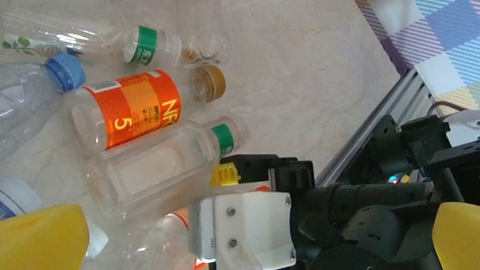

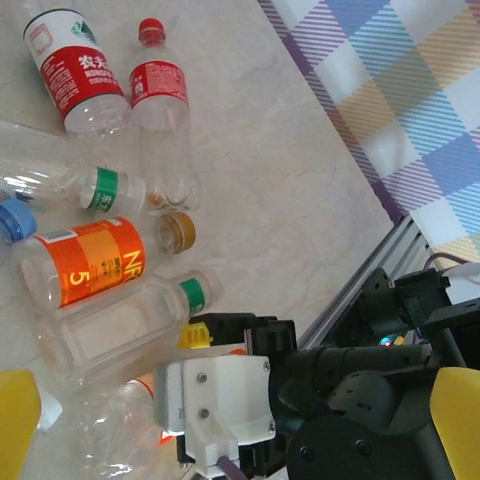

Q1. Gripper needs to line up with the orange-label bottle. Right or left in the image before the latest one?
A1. left

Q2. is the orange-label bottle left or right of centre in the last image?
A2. left

